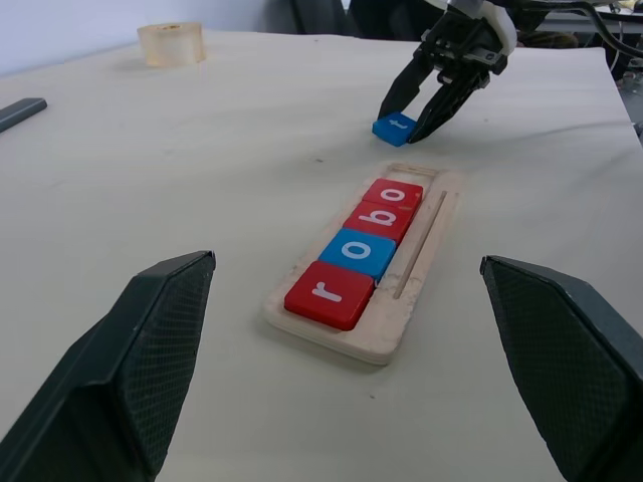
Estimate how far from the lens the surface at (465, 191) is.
28.7 cm
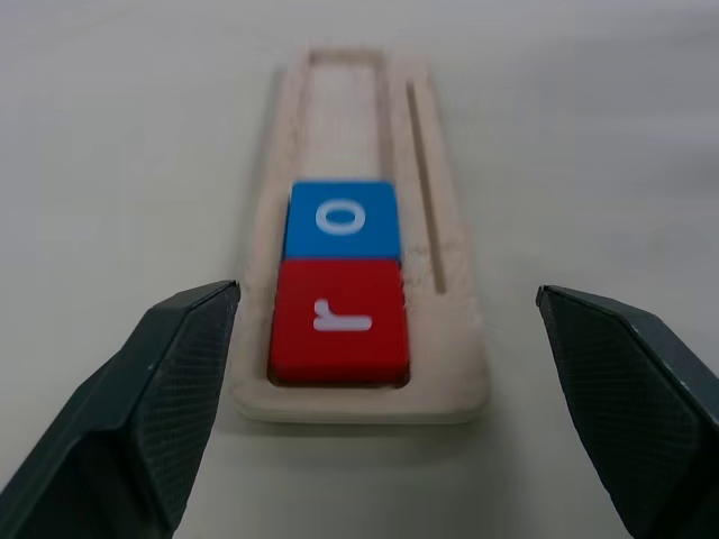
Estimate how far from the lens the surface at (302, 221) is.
12.9 cm
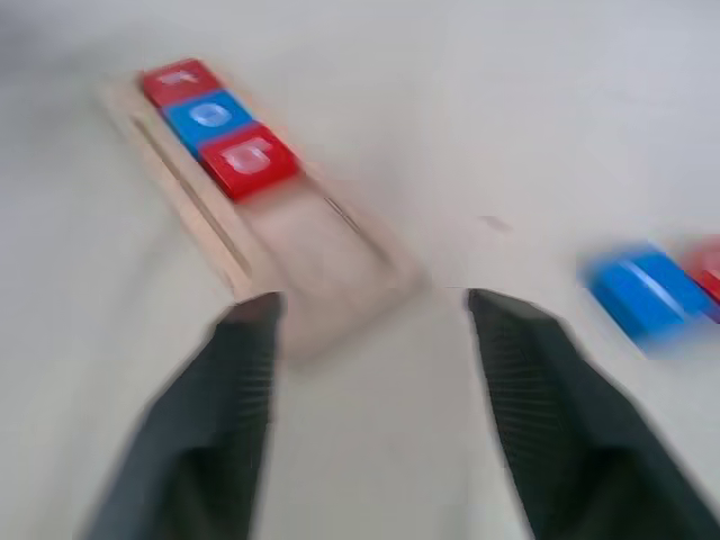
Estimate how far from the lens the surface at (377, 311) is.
14.8 cm
